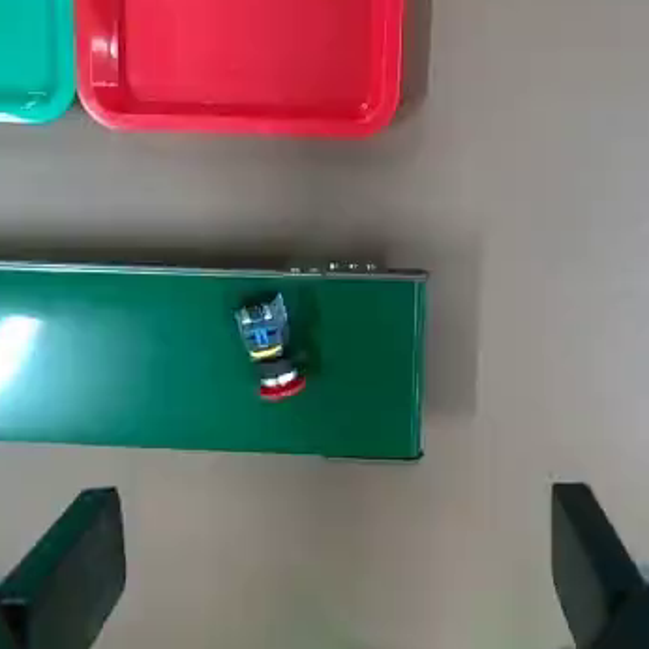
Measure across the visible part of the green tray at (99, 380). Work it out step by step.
Actual span ~ 14.9 cm
Opposite edges: (98, 443), (103, 267)
Apparent span = sqrt((103 - 98)**2 + (443 - 267)**2) = 176 px
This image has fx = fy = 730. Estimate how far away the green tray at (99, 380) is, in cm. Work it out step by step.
Distance from the camera = focal length * actual span / apparent span = 730 * 14.9 / 176 = 61.8 cm
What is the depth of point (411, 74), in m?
0.609
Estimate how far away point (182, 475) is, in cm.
68.1
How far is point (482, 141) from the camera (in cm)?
61.7
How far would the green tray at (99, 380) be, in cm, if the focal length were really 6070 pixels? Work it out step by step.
Distance from the camera = focal length * actual span / apparent span = 6070 * 14.9 / 176 = 513.9 cm
